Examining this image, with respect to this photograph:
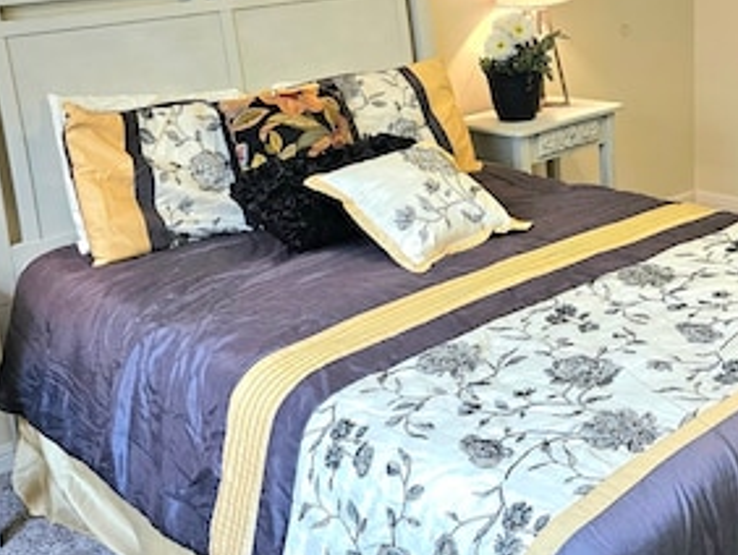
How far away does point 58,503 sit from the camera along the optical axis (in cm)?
286

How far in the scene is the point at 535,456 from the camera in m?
1.67

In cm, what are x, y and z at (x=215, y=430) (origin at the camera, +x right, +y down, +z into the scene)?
(-29, 29, 212)

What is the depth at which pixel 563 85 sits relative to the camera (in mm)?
3970

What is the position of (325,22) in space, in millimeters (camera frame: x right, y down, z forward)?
(-138, -815, 3399)

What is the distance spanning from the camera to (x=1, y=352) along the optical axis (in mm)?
2918

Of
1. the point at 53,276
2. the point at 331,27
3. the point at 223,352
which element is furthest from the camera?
the point at 331,27

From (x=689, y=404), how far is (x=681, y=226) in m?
0.95

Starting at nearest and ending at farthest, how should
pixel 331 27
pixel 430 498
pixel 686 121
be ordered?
pixel 430 498
pixel 331 27
pixel 686 121

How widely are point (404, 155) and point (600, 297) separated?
744 millimetres

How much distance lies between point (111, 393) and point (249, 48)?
49.8 inches

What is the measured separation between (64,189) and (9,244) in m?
0.20

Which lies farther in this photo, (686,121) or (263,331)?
(686,121)

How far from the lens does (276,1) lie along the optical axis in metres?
3.28

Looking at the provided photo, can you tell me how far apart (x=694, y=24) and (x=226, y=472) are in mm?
3478

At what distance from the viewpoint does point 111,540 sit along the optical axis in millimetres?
2665

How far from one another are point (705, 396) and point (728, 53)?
3.25 meters

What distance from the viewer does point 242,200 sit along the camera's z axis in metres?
2.78

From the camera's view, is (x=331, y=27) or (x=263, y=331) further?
(x=331, y=27)

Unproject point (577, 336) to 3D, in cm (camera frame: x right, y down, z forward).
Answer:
(40, 11, 206)

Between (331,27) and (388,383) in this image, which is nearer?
(388,383)

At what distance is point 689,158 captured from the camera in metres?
4.92

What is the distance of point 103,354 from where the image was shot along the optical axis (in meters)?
2.46
